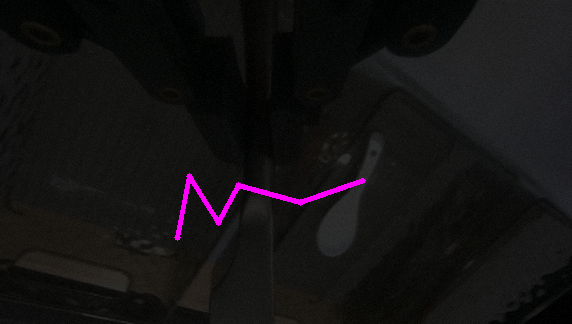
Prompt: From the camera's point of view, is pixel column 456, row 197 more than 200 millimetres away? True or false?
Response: True.

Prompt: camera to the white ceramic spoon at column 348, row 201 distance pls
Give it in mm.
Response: 291

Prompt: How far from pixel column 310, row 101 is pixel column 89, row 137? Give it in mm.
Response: 234

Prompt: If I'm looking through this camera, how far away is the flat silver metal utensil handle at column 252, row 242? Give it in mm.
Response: 85

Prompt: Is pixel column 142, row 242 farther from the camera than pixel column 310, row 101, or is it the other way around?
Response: pixel column 142, row 242

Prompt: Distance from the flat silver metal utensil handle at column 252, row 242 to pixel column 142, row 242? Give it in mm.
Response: 246

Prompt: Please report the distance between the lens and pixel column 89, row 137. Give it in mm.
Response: 235

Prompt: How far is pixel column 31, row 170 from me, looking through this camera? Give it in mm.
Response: 238

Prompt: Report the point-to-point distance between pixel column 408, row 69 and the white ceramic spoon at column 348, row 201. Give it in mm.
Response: 133

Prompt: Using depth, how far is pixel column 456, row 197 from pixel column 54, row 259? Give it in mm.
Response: 382

